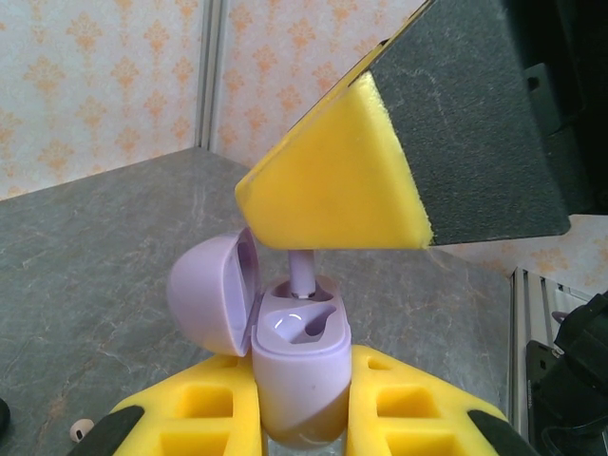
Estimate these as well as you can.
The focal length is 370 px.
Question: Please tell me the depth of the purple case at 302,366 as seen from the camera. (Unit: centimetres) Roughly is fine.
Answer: About 7 centimetres from the camera.

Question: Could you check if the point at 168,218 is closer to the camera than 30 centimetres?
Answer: no

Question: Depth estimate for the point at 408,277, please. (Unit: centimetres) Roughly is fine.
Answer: Looks like 58 centimetres.

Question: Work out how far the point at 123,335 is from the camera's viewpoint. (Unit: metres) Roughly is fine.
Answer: The point at 123,335 sits about 0.38 metres away.

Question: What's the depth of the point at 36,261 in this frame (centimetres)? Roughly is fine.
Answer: About 45 centimetres from the camera.

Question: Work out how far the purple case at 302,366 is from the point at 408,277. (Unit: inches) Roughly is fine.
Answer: About 21 inches, straight-line.

